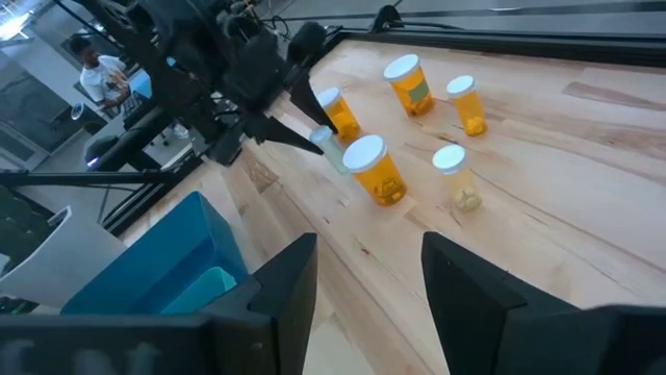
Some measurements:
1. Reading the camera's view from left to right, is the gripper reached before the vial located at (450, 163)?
Yes
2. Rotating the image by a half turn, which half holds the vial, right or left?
Left
